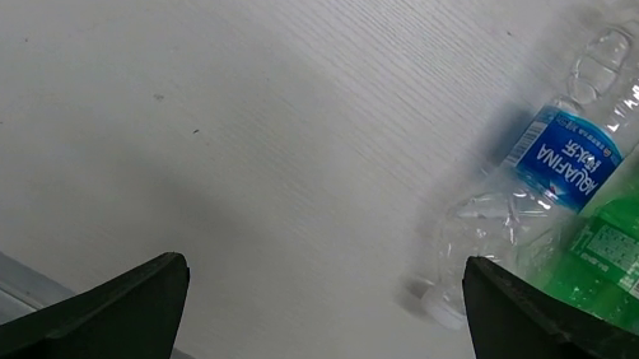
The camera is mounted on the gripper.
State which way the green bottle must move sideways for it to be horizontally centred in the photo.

Left.

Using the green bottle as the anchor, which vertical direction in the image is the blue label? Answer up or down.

Up.

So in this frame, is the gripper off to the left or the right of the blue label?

Left.

